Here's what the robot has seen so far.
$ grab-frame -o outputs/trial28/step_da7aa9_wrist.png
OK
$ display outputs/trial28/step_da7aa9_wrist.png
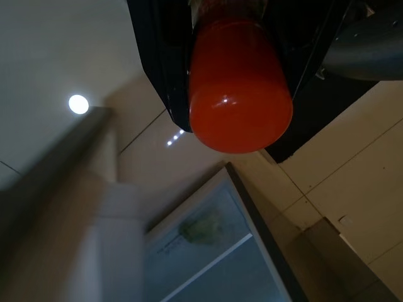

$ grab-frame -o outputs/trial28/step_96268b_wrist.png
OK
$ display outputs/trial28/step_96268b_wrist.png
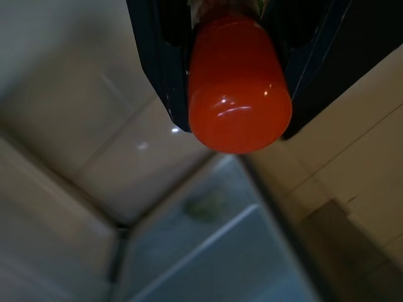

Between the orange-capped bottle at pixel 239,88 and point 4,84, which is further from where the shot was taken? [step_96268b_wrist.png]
Point 4,84 is more distant.
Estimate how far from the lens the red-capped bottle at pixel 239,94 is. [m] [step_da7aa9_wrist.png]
0.057 meters or so.
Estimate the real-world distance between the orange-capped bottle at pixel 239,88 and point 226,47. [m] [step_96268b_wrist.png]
I get 0.013 meters.
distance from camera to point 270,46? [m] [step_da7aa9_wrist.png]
Roughly 0.065 meters.
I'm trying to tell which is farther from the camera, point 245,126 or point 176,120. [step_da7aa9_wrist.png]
It would be point 176,120.
